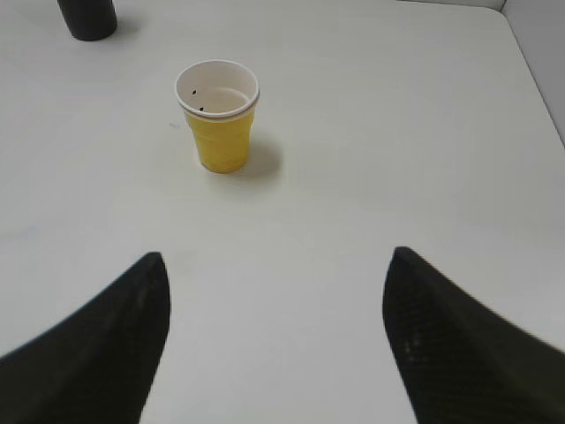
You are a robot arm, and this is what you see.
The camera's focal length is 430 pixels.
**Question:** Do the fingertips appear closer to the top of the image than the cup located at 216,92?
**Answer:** No.

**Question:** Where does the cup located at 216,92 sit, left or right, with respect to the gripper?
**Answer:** For the cup located at 216,92, it's left.

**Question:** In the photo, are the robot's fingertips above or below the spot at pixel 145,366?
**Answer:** The robot's fingertips appear above the spot at pixel 145,366 in the photo.

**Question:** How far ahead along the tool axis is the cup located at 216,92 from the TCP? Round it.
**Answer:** About 0.30 m.

